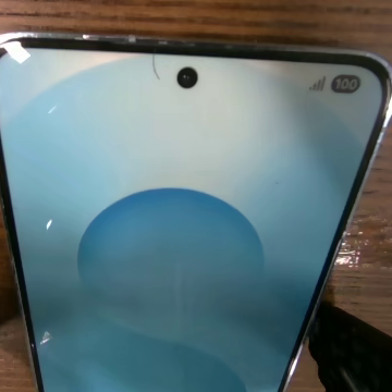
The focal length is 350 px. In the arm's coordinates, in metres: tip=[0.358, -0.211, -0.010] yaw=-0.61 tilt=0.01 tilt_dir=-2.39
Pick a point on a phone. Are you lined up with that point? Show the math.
Phone: pixel (184, 207)
Going straight down, the gripper lands at: (149, 321)
Offset right in the image: about 0.006 m
Offset up in the image: about 0.040 m
Image right, in the arm's axes = (cos(yaw), sin(yaw)) = (cos(-0.61), sin(-0.61)) = (0.820, -0.573)
Image up, in the arm's axes = (-sin(yaw), cos(yaw)) = (0.573, 0.820)
Move = offset right * image right + offset up * image up = 0.006 * (0.820, -0.573) + 0.040 * (0.573, 0.820) = (0.028, 0.029) m
New position = tip + move = (0.358, -0.211) + (0.028, 0.029) = (0.386, -0.182) m
Distance to move = sqrt(0.028^2 + 0.029^2) = 0.040 m
Lined up (within 0.02 m)? 0.040 >= 0.02, so no
